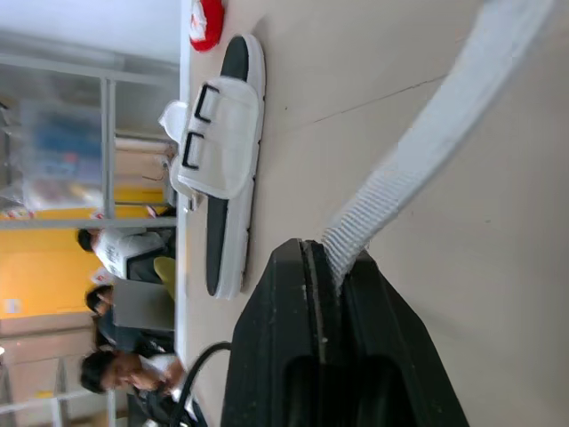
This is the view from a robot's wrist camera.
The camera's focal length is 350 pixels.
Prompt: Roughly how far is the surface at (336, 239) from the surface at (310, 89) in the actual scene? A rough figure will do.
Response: 8 in

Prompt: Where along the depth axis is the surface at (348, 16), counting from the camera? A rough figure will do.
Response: 9 in

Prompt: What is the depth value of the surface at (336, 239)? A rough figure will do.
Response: 3 in

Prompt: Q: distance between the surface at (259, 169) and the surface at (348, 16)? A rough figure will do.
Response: 7 in

